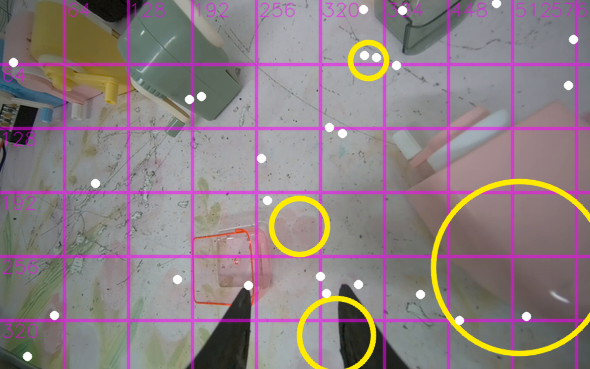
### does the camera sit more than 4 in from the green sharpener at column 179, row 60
Yes

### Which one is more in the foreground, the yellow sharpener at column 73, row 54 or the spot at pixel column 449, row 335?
spot at pixel column 449, row 335

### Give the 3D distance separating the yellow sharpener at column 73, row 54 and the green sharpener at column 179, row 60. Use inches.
6.2

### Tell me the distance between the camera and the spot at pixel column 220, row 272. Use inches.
7.9

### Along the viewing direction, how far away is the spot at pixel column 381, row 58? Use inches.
6.9

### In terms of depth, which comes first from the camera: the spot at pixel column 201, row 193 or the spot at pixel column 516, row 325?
spot at pixel column 516, row 325

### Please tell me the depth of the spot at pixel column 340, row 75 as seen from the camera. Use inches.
7.3

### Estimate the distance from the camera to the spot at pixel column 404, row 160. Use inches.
6.3

